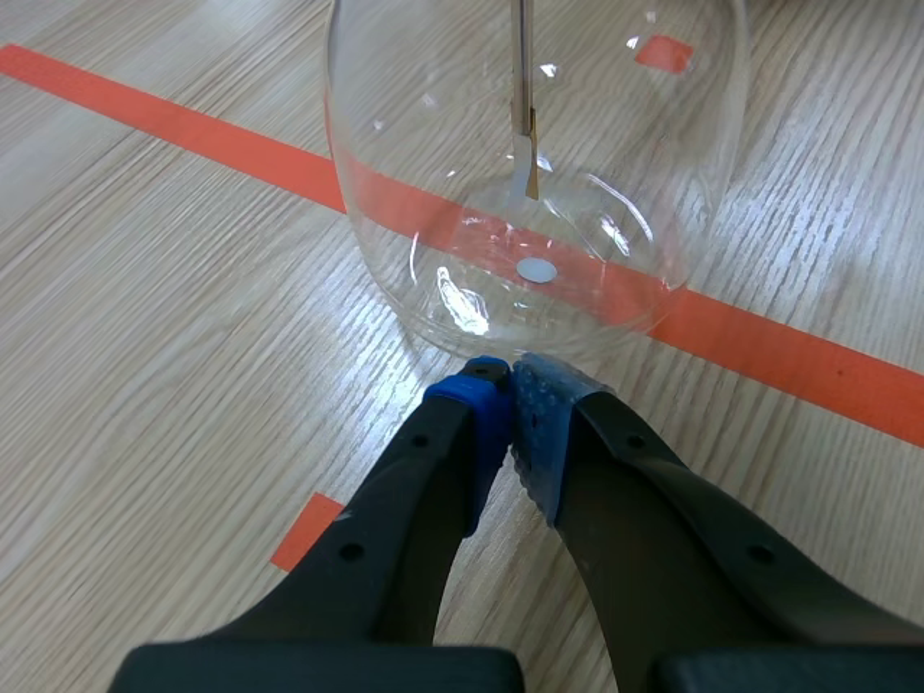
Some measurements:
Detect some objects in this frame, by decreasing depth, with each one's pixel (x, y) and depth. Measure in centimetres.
1. clear plastic bowl: [638, 104]; 20.6 cm
2. red tape: [321, 510]; 14.4 cm
3. red tape: [882, 396]; 13.9 cm

